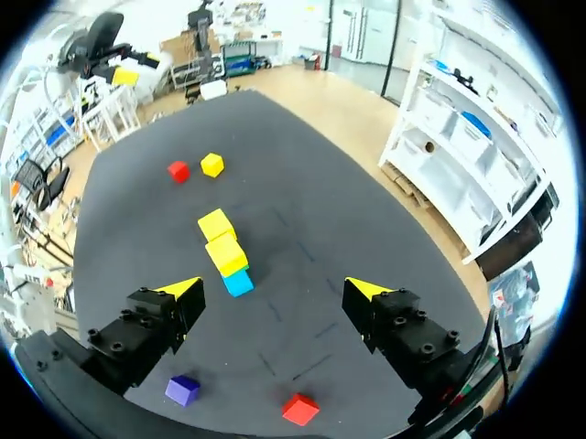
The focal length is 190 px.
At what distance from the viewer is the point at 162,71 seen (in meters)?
2.402

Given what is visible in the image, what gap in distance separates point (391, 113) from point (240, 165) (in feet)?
9.307

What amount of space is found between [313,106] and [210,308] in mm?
2474

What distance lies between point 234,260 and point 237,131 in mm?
384

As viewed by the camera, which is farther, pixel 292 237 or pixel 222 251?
pixel 292 237

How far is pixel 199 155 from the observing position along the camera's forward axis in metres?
0.405

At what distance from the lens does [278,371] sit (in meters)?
0.178

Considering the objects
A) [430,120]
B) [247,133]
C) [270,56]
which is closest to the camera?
[247,133]

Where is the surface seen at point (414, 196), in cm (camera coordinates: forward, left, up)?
(128.9, -108.2, 13.5)

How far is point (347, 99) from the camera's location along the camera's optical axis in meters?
2.357

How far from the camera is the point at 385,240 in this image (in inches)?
11.21

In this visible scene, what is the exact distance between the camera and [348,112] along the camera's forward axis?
2.091m

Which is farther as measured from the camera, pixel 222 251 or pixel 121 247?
pixel 121 247

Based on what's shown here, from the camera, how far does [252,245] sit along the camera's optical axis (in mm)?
281

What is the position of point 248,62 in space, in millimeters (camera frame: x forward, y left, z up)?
(2854, 607, 2889)

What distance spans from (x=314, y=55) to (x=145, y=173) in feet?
14.373

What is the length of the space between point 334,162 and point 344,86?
3.313 metres

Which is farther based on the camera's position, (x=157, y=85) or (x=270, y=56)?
(x=270, y=56)

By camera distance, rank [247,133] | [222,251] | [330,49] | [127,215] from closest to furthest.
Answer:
1. [222,251]
2. [127,215]
3. [247,133]
4. [330,49]

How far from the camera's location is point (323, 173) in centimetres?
36.9

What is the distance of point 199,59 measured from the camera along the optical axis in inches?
62.31

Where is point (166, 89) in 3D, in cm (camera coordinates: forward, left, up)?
(274.7, 225.4, 245.1)

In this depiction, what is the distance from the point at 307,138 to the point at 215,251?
1.179 ft
